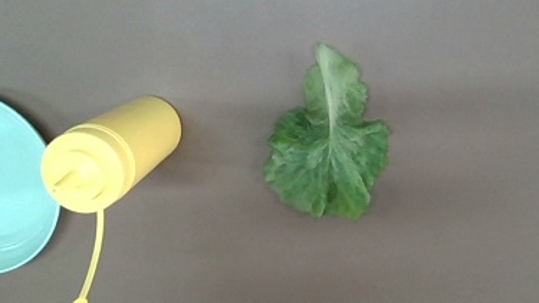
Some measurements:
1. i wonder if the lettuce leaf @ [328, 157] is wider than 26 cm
no
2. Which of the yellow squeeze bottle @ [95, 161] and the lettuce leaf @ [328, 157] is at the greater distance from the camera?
the lettuce leaf
